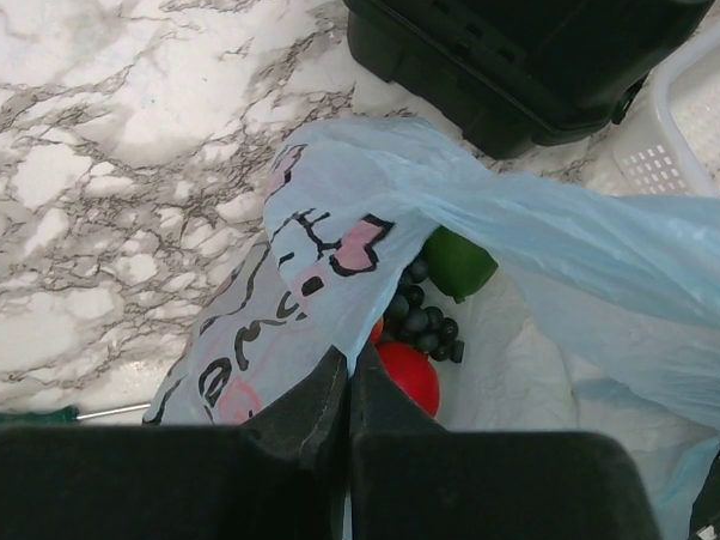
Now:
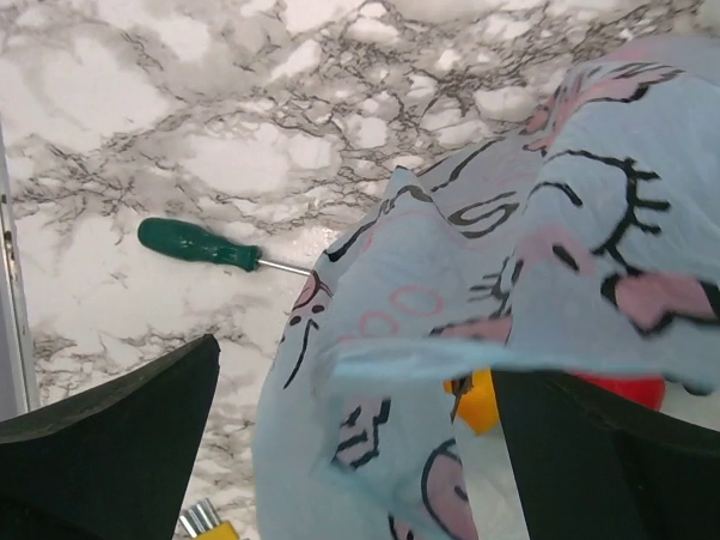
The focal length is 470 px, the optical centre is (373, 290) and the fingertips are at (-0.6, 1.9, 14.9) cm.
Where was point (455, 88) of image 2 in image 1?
[198, 209]
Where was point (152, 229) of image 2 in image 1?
out of view
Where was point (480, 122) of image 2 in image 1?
[229, 228]
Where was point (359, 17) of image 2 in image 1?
[91, 177]
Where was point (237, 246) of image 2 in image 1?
[49, 413]
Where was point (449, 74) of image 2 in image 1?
[189, 200]
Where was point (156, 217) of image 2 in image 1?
out of view
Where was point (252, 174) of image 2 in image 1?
[40, 342]
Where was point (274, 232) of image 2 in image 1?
[83, 386]
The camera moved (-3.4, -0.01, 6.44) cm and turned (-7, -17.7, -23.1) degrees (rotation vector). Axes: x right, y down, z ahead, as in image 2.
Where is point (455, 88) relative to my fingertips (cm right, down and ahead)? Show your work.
In image 1: (198, 209)
Lens distortion: small
With the camera's turn undone = (198, 209) rotated by (7, 17.7, 23.1) degrees = (399, 122)
Shift in x = 399 - 455 = -56 px
Pixels from centre = 399 - 373 = 26 px
Depth = (focal length · move right - pixels from centre · move ahead) / shift = (470 · (-3.4) - 26 · 6.44) / (-56) = (-1598 - 167.44) / (-56) = -1765.44 / (-56) = 31.5 cm
Right of the camera = (x - centre x) · depth / focal length = (455 - 373) · 31.5 / 470 = 5.5 cm
Down from the camera = (y - centre y) · depth / focal length = (88 - 290) · 31.5 / 470 = -13.5 cm
From the fingertips = (right, down, depth) - fingertips = (5.5, -13.5, 31.5) - (-0.6, 1.9, 14.9) = (6.1, -15.4, 16.6) cm
Between the fingers? no
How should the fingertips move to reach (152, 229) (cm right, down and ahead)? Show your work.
In image 1: out of view, so can't triangulate
Depth ≈ 32.6 cm
Right of the camera ≈ -15.5 cm
Down from the camera ≈ -4.3 cm
From the fingertips = (right, down, depth) - fingertips = (-15.5, -4.3, 32.6) - (-0.6, 1.9, 14.9) = (-14.9, -6.2, 17.7) cm
Between the fingers? no
